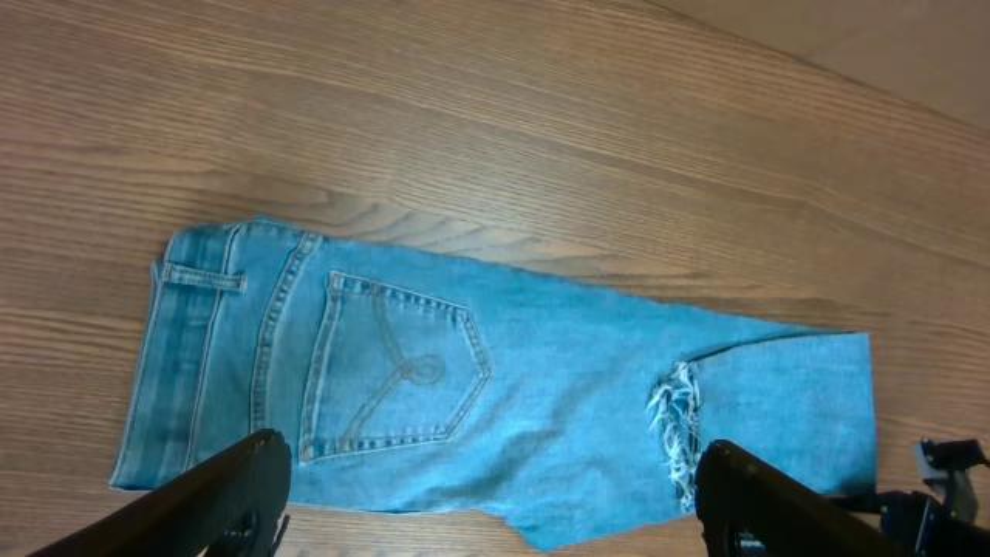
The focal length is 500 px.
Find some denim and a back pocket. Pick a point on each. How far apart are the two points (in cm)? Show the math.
Denim: pixel (514, 393), depth ≈ 44.9 cm
Back pocket: pixel (399, 372), depth ≈ 42.1 cm
Offset in the image plane ≈ 10.0 cm
Depth offset = 44.9 - 42.1 = 2.8 cm
Distance = sqrt(offset in the image plane^2 + depth offset^2) = sqrt(10.0^2 + 2.8^2) = 10.4 cm
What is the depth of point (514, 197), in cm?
45.5
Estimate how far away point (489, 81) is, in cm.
45.0
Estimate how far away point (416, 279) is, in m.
0.42
